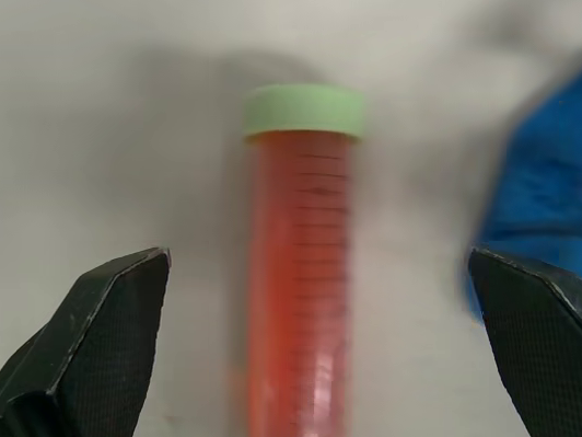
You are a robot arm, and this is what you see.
extra depth of pixel (298,303) over pixel (574,434): 2 inches
camera depth of pixel (146,322): 3 inches
farther object (pixel (28,351) | pixel (188,73)): pixel (188,73)
pixel (554,58) distance from lens: 6 inches
distance from pixel (554,58) to pixel (574,434): 5 inches
pixel (258,330) range from camera: 5 inches
pixel (188,73) to pixel (298,303) straight line: 3 inches
